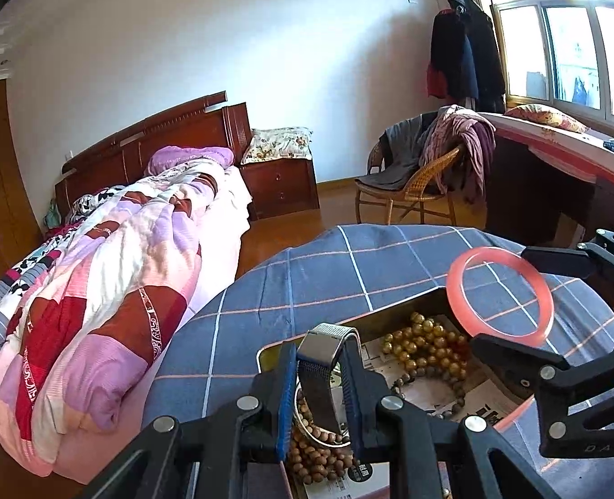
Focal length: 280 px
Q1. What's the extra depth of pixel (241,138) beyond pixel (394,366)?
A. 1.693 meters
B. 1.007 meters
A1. A

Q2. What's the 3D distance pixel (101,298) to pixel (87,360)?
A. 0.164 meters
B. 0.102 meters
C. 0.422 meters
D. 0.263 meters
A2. D

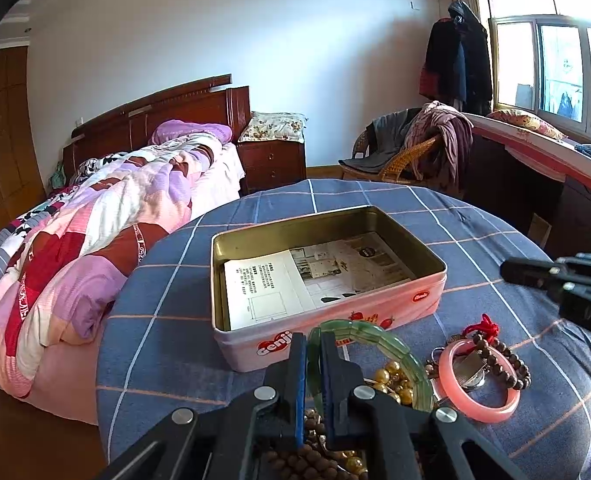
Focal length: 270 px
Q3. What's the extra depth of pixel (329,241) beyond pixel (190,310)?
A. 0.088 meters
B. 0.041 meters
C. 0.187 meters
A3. A

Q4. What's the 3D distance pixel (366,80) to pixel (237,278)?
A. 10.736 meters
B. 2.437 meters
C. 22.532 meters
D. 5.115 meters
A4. B

